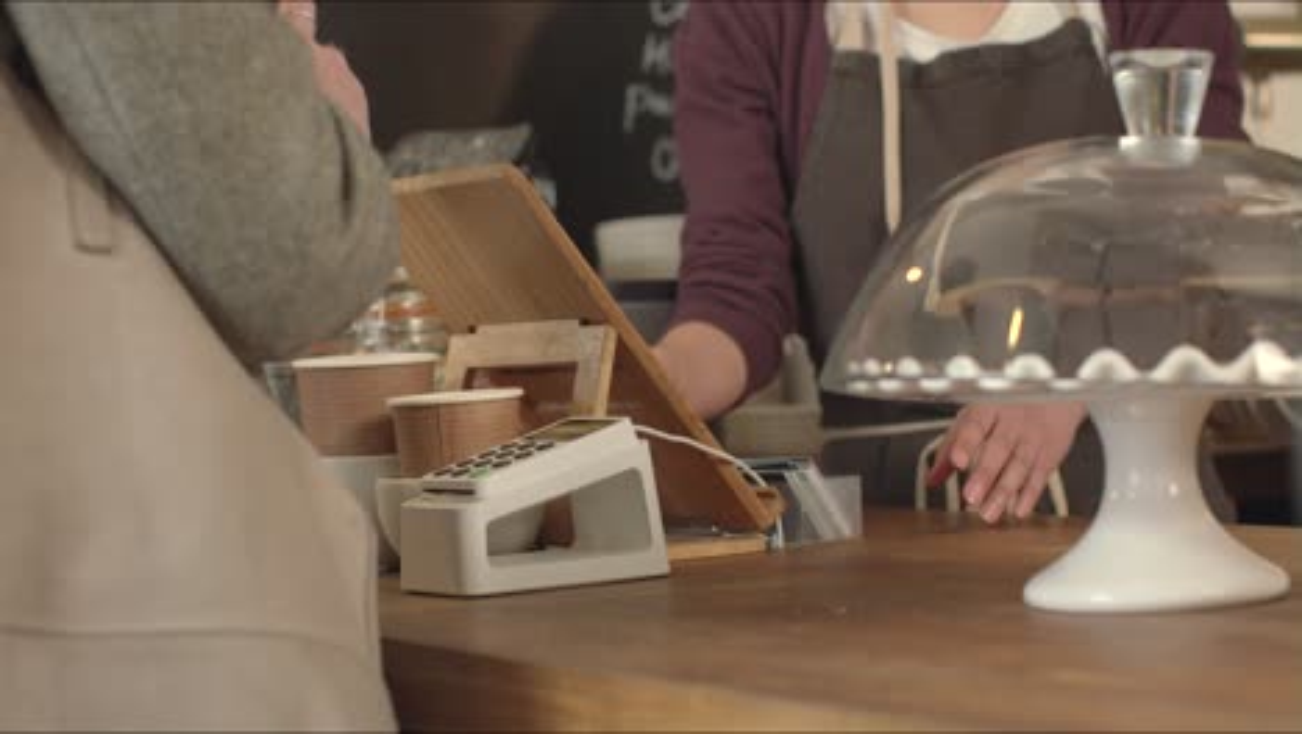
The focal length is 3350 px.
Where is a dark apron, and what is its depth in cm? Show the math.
Location: (933, 151)
Edges: (866, 501), (972, 51)
Apparent size = √((972 − 866)² + (501 − 51)²) = 462 px
Real size ≈ 39.6 cm
Depth = focal length × real size ÷ apparent size = 3350 × 39.6 ÷ 462 = 287.1 cm
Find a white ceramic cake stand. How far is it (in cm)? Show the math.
Location: (1153, 524)
Edges: (1150, 396), (1155, 610)
Apparent size = √((1155 − 1150)² + (610 − 396)²) = 214 px
Real size ≈ 11.8 cm
Depth = focal length × real size ÷ apparent size = 3350 × 11.8 ÷ 214 = 184.7 cm
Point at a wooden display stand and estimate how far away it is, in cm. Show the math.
Location: (555, 282)
Edges: (418, 176), (763, 529)
Apparent size = √((763 − 418)² + (529 − 176)²) = 494 px
Real size ≈ 32.2 cm
Depth = focal length × real size ÷ apparent size = 3350 × 32.2 ÷ 494 = 218.4 cm
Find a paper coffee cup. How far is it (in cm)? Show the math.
Location: (357, 398)
Edges: (301, 423), (435, 360)
Apparent size = √((435 − 301)² + (423 − 360)²) = 148 px
Real size ≈ 9.7 cm
Depth = focal length × real size ÷ apparent size = 3350 × 9.7 ÷ 148 = 219.6 cm
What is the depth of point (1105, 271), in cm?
180.2
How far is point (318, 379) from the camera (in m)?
2.20
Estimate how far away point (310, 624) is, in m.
1.63
